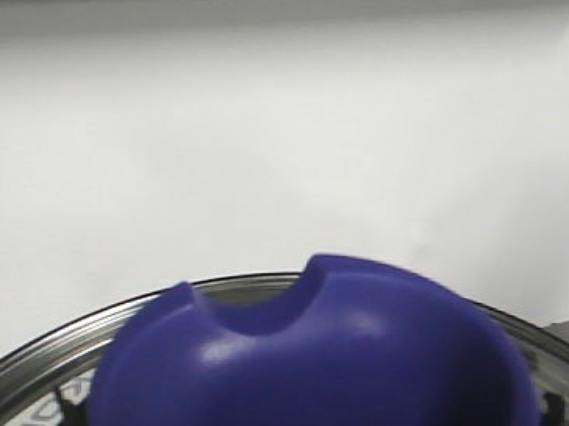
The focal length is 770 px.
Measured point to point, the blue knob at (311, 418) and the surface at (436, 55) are 385 mm apart.
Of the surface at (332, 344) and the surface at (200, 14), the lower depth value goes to the surface at (332, 344).
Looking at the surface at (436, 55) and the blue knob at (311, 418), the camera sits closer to the blue knob at (311, 418).
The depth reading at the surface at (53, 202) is 411 mm.
